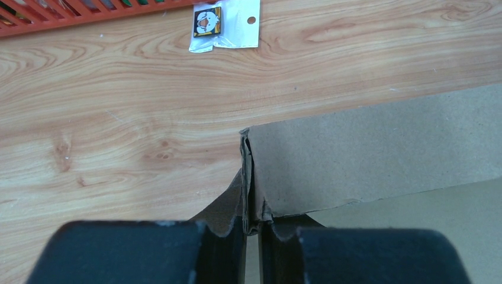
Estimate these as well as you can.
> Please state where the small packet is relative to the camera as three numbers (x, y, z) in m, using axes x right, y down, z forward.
[-0.027, -0.106, 0.232]
